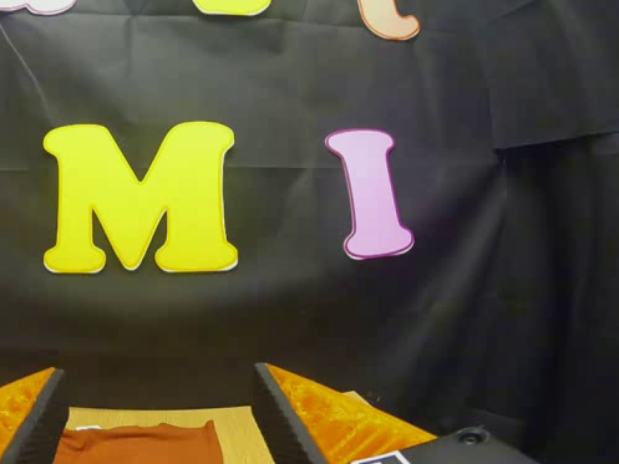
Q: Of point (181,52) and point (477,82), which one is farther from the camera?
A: point (477,82)
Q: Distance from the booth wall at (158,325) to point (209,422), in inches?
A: 9.8
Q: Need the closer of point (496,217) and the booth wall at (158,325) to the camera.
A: booth wall at (158,325)
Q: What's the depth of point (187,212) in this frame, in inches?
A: 27.6
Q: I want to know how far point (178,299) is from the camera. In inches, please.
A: 27.6
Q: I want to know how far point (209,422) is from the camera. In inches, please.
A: 27.2
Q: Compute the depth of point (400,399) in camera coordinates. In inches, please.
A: 36.6
